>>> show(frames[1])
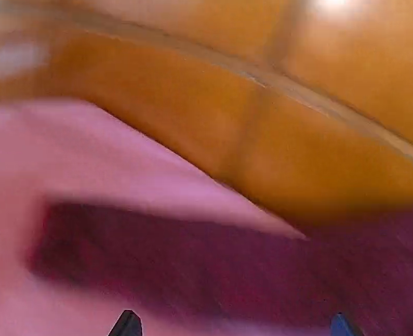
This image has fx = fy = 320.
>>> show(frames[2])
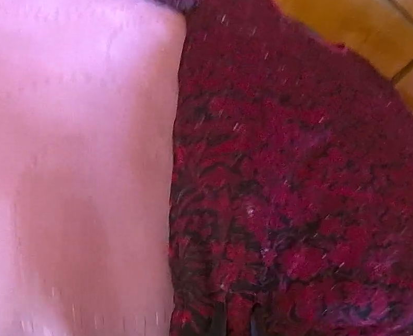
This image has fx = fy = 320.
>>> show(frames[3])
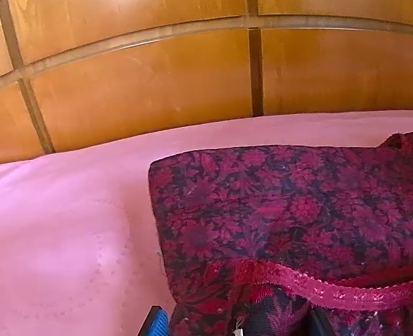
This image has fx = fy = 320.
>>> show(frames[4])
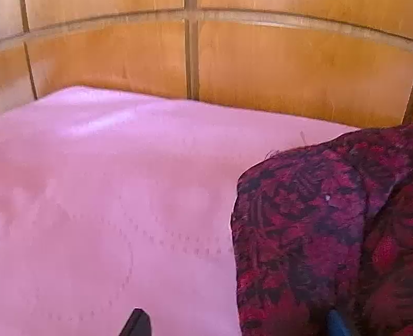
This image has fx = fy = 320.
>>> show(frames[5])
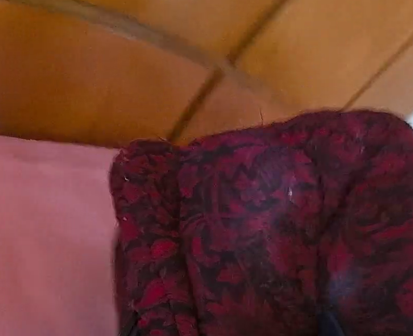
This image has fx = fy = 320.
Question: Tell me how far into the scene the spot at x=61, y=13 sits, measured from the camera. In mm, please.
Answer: 319

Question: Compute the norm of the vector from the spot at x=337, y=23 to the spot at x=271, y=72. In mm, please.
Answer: 162

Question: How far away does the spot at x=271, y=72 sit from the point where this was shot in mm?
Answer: 557

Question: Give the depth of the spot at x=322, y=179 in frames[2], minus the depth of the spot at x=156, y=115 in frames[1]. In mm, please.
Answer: -311

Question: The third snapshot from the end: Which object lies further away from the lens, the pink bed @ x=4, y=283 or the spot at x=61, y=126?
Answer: spot at x=61, y=126

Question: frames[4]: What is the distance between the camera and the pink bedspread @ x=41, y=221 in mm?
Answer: 286

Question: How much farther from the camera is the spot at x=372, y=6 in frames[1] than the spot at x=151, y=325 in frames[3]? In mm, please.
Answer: 207

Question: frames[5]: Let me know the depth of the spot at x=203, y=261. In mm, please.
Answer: 110

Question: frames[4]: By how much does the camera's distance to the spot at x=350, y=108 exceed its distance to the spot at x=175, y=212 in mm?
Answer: 240

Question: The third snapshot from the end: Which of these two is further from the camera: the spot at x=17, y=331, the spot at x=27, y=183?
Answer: spot at x=27, y=183

